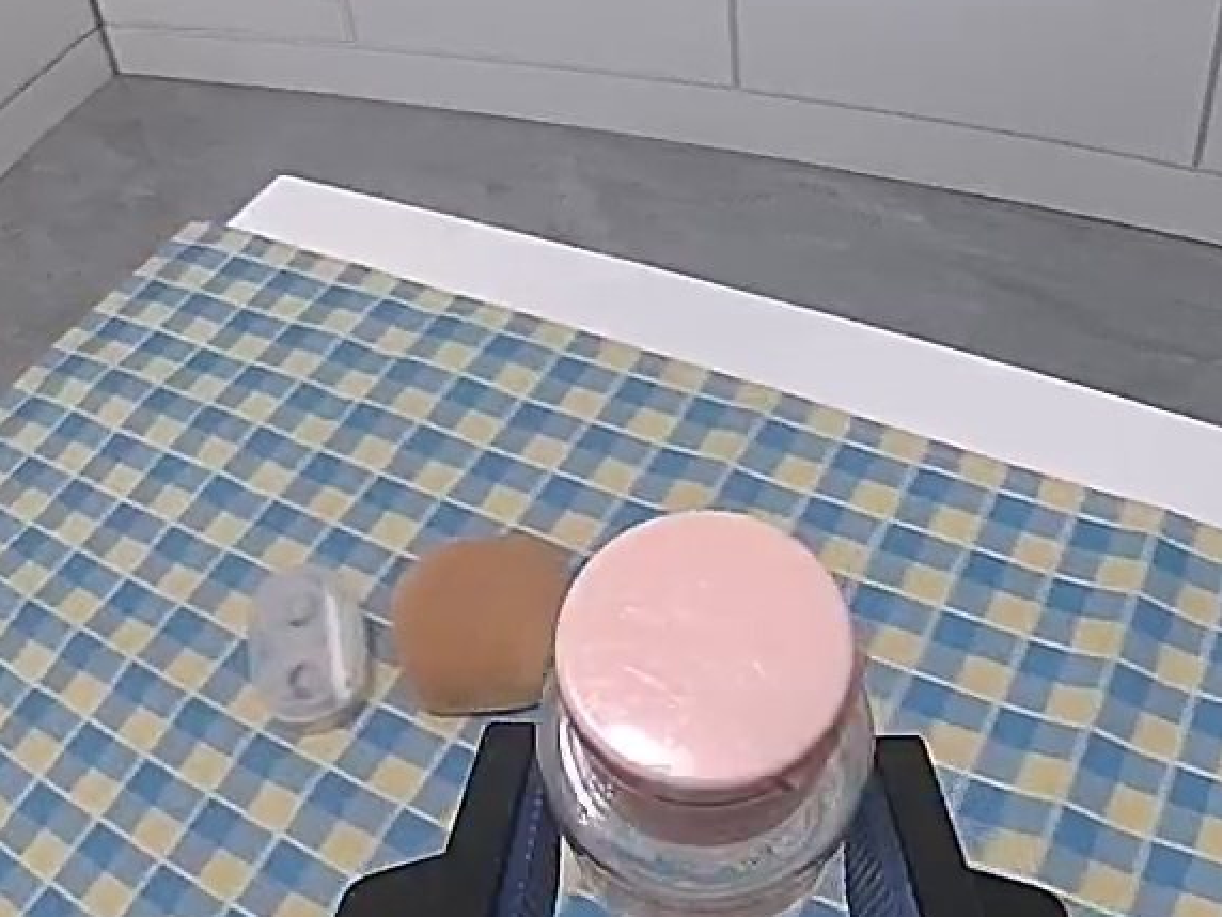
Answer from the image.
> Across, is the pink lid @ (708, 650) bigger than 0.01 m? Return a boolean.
true
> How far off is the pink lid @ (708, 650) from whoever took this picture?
roughly 9.2 cm
